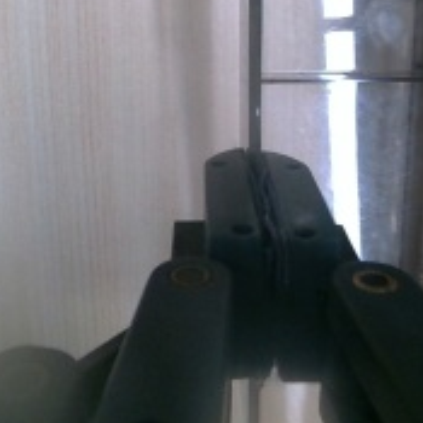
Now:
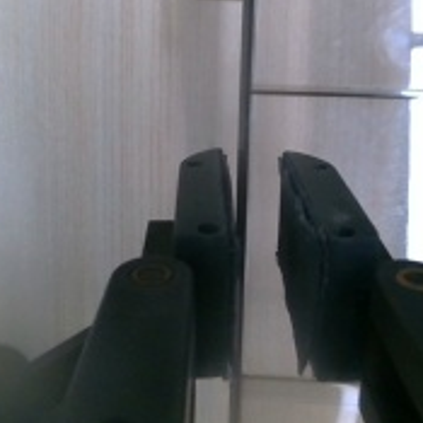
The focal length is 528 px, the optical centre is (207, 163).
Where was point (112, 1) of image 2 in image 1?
out of view
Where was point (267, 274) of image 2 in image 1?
hidden
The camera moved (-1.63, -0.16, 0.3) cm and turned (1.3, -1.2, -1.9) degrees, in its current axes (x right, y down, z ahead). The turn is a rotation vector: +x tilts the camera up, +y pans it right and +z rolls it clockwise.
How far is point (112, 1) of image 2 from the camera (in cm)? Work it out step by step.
Match in image 1: out of view, so can't triangulate
Depth ≈ 14.7 cm
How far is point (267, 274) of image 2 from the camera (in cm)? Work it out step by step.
Match in image 1: hidden, so can't triangulate
Depth ≈ 16.2 cm
